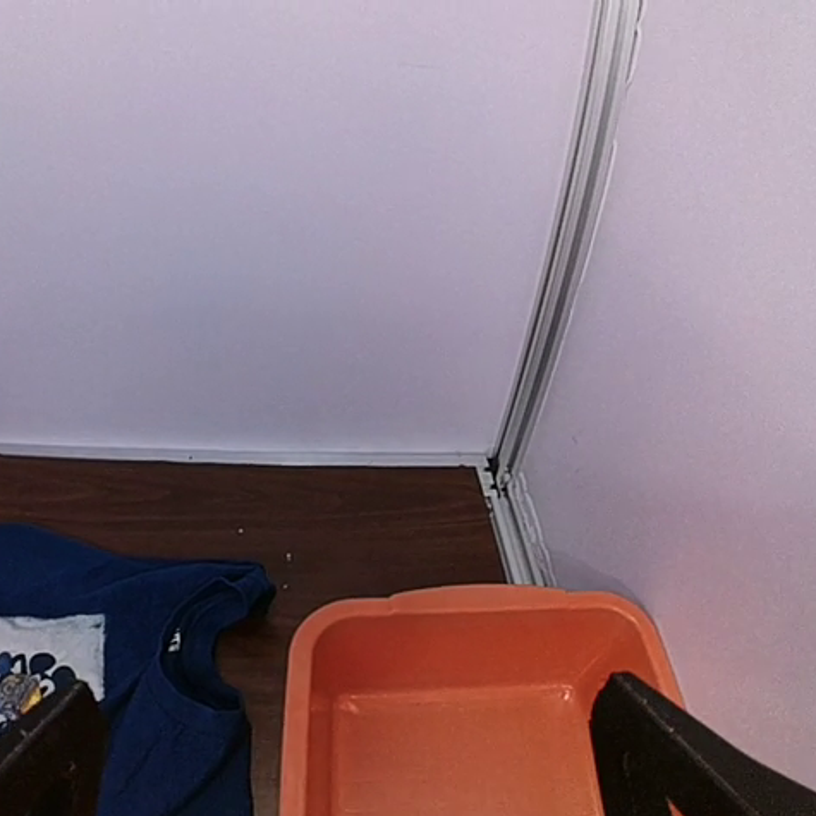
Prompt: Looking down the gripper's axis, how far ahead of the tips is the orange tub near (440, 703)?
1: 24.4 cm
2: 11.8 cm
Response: 1: 24.4 cm

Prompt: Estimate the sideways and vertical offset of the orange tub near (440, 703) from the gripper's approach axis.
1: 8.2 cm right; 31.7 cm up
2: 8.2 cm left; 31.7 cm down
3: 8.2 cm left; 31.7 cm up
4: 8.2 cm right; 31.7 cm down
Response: 4: 8.2 cm right; 31.7 cm down

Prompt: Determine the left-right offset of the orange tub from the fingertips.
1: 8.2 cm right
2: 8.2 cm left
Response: 1: 8.2 cm right

